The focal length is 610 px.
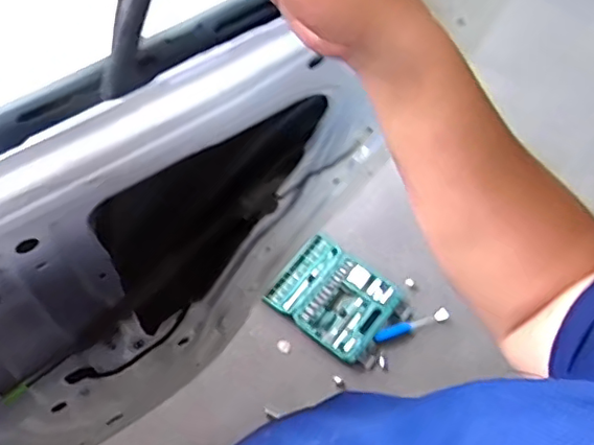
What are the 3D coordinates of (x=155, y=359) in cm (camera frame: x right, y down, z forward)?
(-21.1, 20.5, 90.1)

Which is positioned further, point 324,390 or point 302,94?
point 324,390

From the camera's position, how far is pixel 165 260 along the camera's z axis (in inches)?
26.88

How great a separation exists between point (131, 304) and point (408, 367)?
989 mm

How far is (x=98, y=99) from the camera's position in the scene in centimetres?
41.7

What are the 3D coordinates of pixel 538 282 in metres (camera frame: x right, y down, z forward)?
(0.155, 0.039, 0.399)

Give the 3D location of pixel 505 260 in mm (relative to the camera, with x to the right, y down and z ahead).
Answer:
(134, 25, 398)

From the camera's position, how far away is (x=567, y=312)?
37.7 centimetres

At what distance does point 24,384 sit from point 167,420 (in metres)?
0.879

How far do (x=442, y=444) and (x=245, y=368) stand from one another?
1275 millimetres

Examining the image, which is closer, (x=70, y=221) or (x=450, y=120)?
(x=450, y=120)

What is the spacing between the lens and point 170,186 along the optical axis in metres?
0.634

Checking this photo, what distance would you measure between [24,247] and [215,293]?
34.8cm

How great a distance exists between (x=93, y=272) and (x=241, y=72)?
0.947 ft

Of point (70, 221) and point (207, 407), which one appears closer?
point (70, 221)

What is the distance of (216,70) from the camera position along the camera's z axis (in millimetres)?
427

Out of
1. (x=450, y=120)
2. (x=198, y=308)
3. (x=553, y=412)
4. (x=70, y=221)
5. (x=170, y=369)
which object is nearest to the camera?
(x=553, y=412)

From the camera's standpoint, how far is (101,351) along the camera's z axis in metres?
0.691

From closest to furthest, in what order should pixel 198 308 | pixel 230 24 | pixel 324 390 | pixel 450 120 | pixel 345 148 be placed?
pixel 450 120 → pixel 230 24 → pixel 345 148 → pixel 198 308 → pixel 324 390

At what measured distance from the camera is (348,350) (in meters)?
1.510

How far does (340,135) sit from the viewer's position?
2.101ft

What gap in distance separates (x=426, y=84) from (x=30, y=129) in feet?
0.887

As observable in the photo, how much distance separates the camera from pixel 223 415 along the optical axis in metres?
1.489
